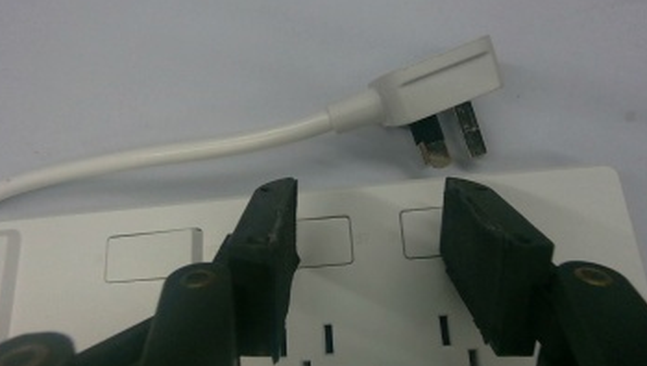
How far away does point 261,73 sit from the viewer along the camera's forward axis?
15.7 centimetres

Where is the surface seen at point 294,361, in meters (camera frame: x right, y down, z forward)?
(-0.008, 0.047, 0.106)

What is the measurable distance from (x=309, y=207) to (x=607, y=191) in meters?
0.083

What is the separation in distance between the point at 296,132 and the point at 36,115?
114 millimetres

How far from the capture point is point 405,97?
0.367 feet

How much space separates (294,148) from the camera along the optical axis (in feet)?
0.483

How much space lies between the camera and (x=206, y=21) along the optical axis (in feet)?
0.546

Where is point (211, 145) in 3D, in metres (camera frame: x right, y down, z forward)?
(-0.036, -0.012, 0.130)

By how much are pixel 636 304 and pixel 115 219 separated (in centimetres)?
12.7

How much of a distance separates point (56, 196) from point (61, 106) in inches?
1.50

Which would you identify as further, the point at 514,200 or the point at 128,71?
the point at 128,71

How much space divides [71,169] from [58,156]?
0.076ft

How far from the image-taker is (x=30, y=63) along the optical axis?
0.561 feet

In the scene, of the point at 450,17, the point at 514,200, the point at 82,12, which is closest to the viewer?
the point at 514,200

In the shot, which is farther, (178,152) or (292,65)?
(292,65)

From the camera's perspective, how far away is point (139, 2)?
0.567 feet

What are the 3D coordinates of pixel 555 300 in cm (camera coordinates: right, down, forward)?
(3.8, 1.9, 6.5)

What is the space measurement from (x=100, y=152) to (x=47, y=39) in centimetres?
6.1

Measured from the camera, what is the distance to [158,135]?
6.11 inches

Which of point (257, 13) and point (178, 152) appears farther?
point (257, 13)

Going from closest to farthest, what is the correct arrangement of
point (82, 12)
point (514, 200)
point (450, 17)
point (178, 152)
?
1. point (514, 200)
2. point (178, 152)
3. point (450, 17)
4. point (82, 12)

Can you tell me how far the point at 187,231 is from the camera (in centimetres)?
11.8

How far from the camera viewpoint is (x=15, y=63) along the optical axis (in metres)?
0.172
